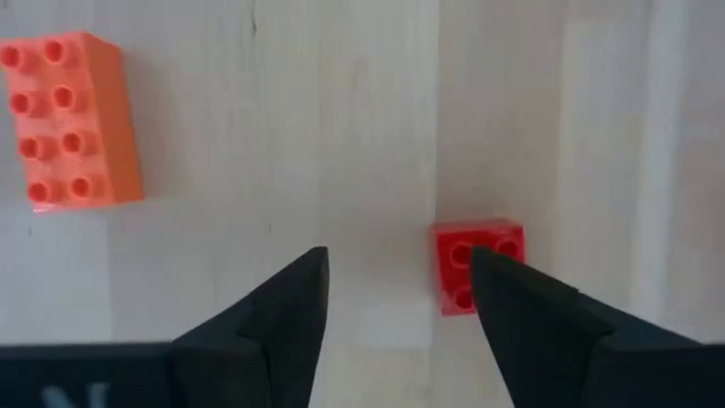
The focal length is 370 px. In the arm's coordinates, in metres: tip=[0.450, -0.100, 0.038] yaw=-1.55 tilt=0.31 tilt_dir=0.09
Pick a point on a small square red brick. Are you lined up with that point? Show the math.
Small square red brick: at (455, 275)
Spot straight below the gripper: (387, 243)
Offset right in the image ≈ 0.022 m
Offset up in the image ≈ -0.007 m
Image right, in the arm's axes = (cos(yaw), sin(yaw)) = (cos(-1.55), sin(-1.55)) = (0.021, -1.000)
Image up, in the arm's axes = (-sin(yaw), cos(yaw)) = (1.000, 0.021)
Move = offset right · image right + offset up · image up = 0.022 · (0.021, -1.000) + (-0.007) · (1.000, 0.021) = (-0.007, -0.022) m
Target = tip + move = (0.450, -0.100) + (-0.007, -0.022) = (0.443, -0.122) m
Length of the move = √((-0.007)² + (-0.022)²) = 0.023 m
Lined up (within 0.02 m)? 0.023 ≥ 0.02, so no
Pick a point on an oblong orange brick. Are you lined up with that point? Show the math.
Oblong orange brick: at (69, 119)
Spot straight below the gripper: (387, 243)
Offset right in the image ≈ -0.119 m
Offset up in the image ≈ 0.048 m
Image right, in the arm's axes = (cos(yaw), sin(yaw)) = (cos(-1.55), sin(-1.55)) = (0.021, -1.000)
Image up, in the arm's axes = (-sin(yaw), cos(yaw)) = (1.000, 0.021)
Move = offset right · image right + offset up · image up = -0.119 · (0.021, -1.000) + 0.048 · (1.000, 0.021) = (0.046, 0.120) m
Target = tip + move = (0.450, -0.100) + (0.046, 0.120) = (0.496, 0.020) m
Length of the move = √(0.046² + 0.120²) = 0.129 m
Lined up (within 0.02 m)? 0.129 ≥ 0.02, so no
